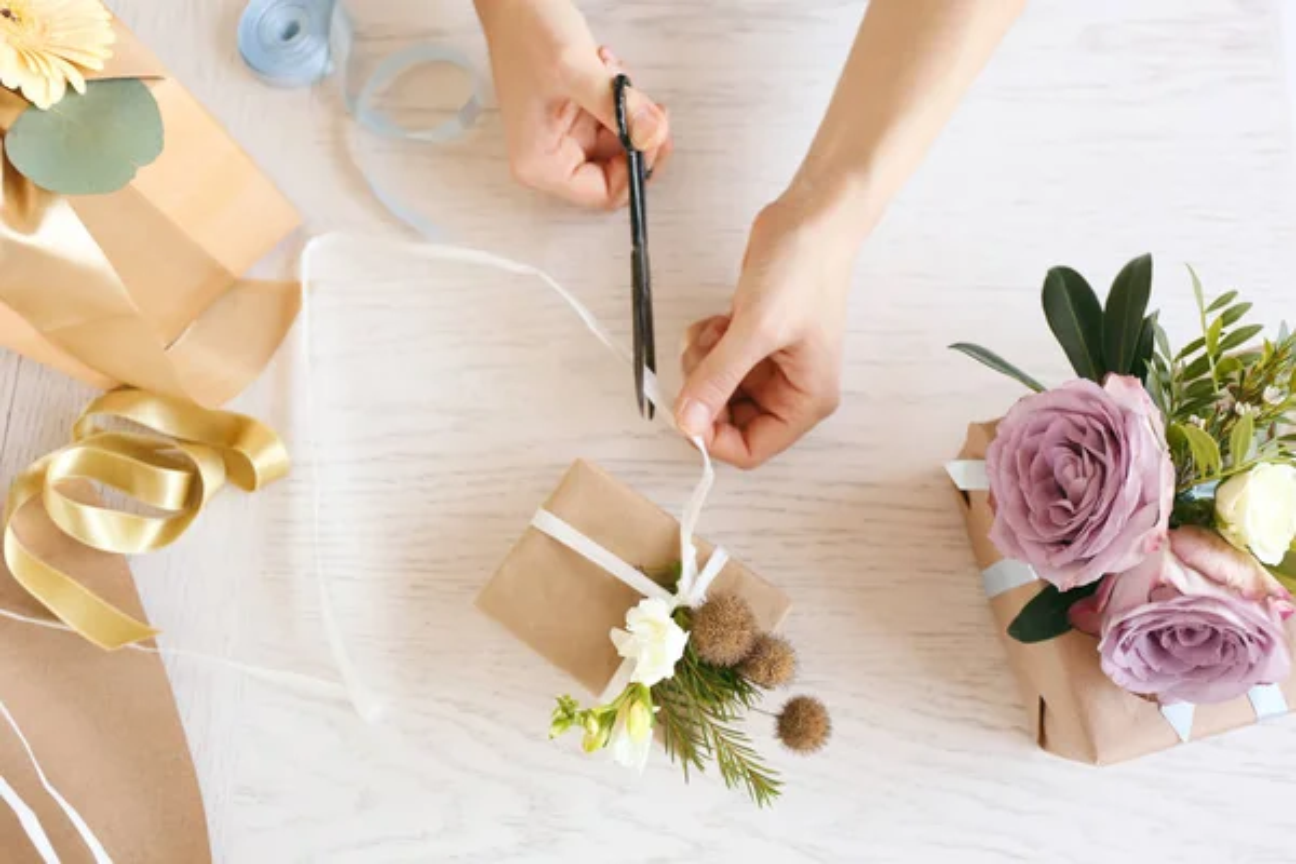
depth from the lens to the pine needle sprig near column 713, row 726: 80.8cm
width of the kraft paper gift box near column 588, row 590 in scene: 11.6cm
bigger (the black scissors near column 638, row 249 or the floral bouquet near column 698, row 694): The black scissors
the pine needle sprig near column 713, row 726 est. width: 5.5cm
